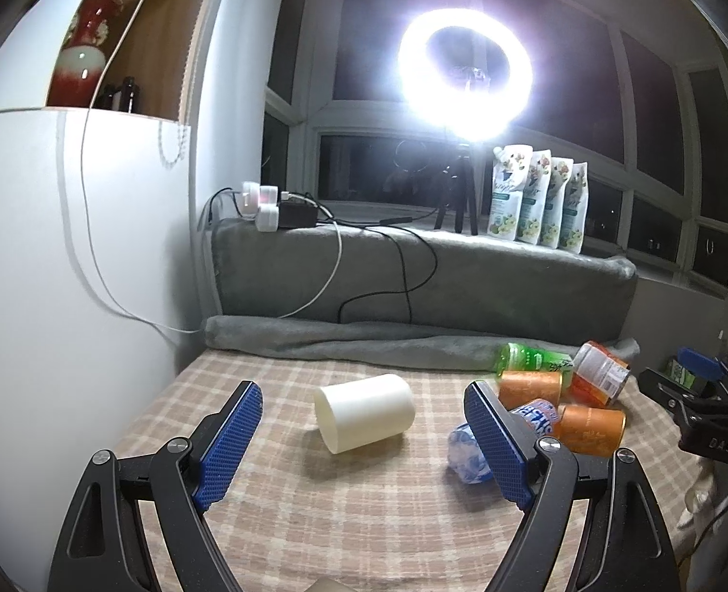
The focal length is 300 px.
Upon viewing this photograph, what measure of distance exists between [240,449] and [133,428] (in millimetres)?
320

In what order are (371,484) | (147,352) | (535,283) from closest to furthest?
(371,484) < (147,352) < (535,283)

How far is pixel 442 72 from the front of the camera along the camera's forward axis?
17.13 inches

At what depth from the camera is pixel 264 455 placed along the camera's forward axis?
0.881ft

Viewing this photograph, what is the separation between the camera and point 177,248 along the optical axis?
43.3 cm

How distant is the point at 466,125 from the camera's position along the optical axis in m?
0.46

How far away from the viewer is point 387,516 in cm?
21.2

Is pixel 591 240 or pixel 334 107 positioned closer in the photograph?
pixel 334 107

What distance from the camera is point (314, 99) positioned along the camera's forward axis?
99.6cm

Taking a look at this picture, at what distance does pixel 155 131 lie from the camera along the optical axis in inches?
12.38

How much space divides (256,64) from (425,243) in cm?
62.8

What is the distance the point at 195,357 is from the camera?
49.8cm

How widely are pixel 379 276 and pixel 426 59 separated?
42.5 cm

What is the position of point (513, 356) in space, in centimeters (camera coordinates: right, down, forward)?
(21.5, 8.5, 38.1)

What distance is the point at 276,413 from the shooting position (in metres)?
0.33

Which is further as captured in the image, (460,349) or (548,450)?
(460,349)

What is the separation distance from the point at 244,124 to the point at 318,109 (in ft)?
1.88

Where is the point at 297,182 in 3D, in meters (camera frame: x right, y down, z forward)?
(-0.266, -0.456, 1.107)

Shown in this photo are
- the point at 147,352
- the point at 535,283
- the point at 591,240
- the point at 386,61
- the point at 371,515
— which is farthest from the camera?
the point at 591,240

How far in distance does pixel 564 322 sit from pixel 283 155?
3.527ft

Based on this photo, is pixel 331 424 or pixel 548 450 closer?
pixel 548 450

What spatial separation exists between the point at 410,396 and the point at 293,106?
1144mm

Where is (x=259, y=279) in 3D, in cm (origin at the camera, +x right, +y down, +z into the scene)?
(-17.6, -2.9, 47.8)
